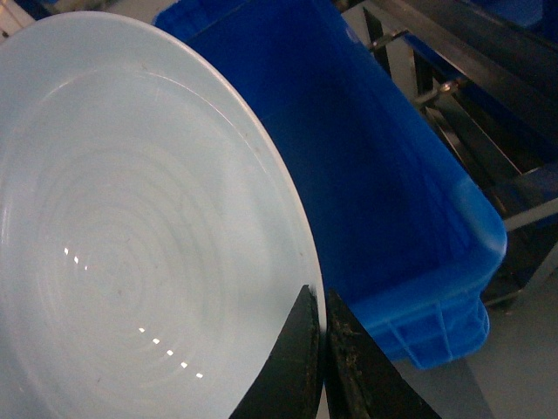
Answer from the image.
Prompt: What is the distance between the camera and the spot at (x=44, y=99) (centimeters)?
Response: 13.2

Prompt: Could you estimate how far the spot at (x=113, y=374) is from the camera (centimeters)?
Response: 13.9

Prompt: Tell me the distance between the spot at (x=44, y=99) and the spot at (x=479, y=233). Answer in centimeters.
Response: 19.5

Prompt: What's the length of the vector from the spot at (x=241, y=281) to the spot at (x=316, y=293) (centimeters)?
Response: 3.4

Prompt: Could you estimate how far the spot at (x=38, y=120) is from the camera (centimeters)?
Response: 13.5

